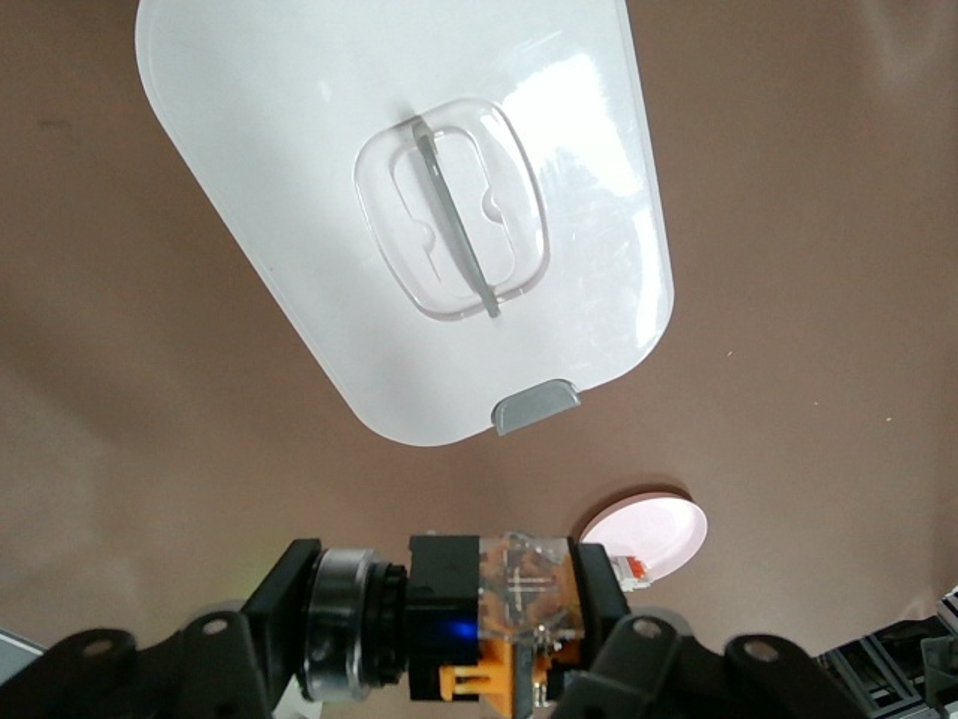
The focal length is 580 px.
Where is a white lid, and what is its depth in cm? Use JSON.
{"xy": [315, 113], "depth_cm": 28.9}
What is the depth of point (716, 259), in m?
0.57
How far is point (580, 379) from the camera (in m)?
0.42
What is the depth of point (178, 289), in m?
0.49
